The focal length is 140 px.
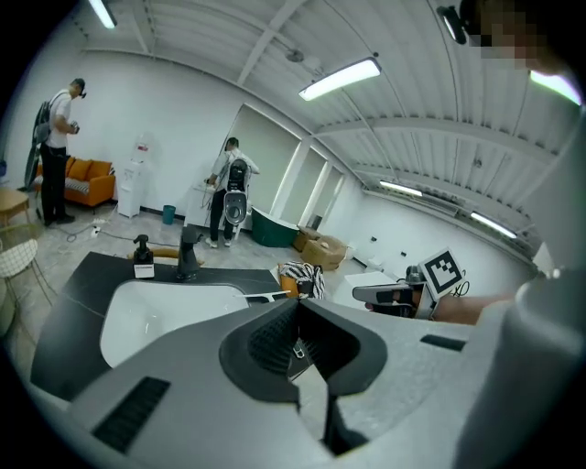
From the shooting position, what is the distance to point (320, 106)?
1.915 metres

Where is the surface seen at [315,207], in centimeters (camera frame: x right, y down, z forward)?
(61.1, -76.1, 405.0)

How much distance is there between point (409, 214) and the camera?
11.670 ft

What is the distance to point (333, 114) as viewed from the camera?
201.9cm

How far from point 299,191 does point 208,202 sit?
222.4 centimetres

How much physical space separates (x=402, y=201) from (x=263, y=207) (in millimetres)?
4031

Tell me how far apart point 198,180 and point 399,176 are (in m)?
4.308

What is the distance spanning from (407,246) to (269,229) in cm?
404.1

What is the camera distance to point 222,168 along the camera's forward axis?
5.564ft

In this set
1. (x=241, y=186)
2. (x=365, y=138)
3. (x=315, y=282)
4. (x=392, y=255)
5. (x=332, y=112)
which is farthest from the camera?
(x=392, y=255)

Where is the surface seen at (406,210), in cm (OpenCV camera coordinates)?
(353.0, -71.7, 363.1)

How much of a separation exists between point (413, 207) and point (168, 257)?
5.033m

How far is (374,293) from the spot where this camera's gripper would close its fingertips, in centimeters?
16.9

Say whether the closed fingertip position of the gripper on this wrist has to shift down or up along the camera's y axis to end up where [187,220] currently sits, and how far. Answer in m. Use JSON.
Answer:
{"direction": "up", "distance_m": 0.256}

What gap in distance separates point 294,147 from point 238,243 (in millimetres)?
2483

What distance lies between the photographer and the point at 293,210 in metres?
3.619

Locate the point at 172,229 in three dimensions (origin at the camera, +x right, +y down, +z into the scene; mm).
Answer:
(-1950, -55, 1781)

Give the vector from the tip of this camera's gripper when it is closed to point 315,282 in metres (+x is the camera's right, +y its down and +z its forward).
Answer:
(0.200, 0.452, 1.237)

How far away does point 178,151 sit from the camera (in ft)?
5.667

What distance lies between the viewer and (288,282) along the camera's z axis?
1.349 meters

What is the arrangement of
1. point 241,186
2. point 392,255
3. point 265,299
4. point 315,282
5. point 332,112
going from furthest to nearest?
1. point 392,255
2. point 332,112
3. point 241,186
4. point 315,282
5. point 265,299

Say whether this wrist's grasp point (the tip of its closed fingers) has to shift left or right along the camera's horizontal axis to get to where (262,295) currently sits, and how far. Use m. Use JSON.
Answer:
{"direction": "left", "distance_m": 0.137}

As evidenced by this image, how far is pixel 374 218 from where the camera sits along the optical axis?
4.465 m

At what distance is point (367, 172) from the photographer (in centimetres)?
340.2

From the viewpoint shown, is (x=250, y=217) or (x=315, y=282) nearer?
(x=315, y=282)

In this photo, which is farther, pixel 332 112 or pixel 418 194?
pixel 418 194

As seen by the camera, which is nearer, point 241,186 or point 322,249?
point 241,186
